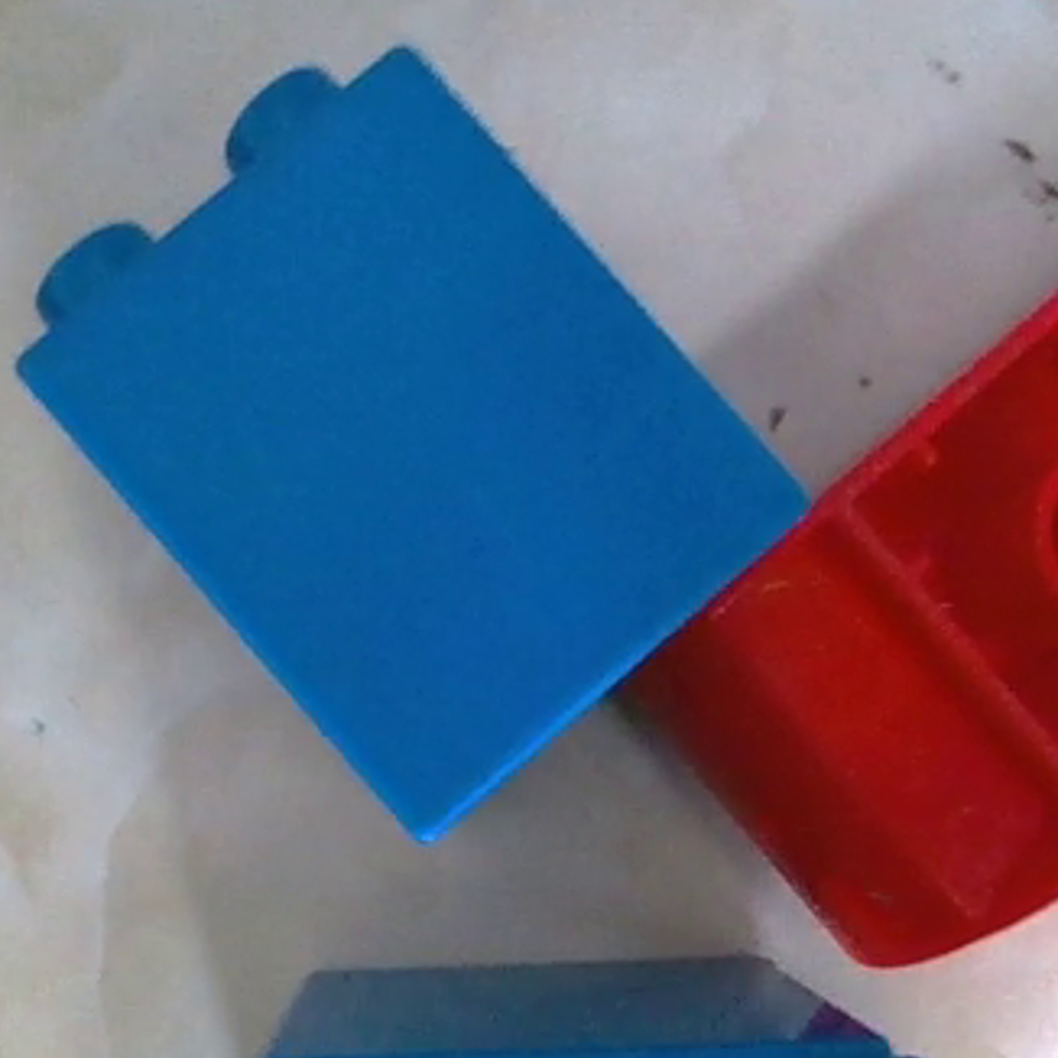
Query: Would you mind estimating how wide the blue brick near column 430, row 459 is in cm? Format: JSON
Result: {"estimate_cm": 3.8}
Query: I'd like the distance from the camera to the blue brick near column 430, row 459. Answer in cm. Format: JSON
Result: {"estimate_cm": 7.6}
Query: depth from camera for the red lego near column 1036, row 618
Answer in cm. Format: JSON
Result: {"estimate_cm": 8.9}
